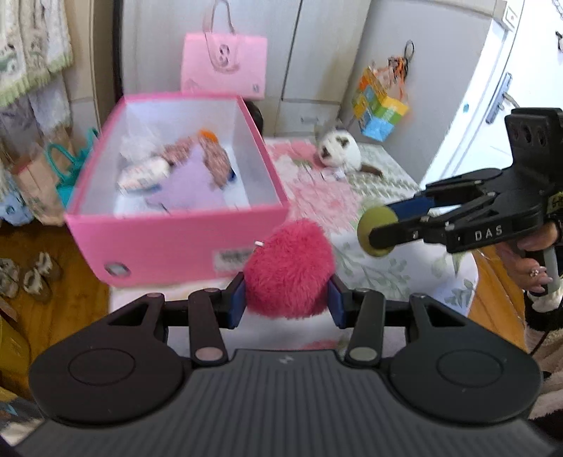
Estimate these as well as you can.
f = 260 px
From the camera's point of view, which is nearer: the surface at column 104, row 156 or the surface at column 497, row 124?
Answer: the surface at column 104, row 156
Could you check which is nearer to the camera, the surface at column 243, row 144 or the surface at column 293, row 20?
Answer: the surface at column 243, row 144
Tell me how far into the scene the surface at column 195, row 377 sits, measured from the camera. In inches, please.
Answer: 2.0 inches
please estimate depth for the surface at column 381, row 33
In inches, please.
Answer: 35.7 inches
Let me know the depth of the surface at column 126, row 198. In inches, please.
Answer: 13.0 inches
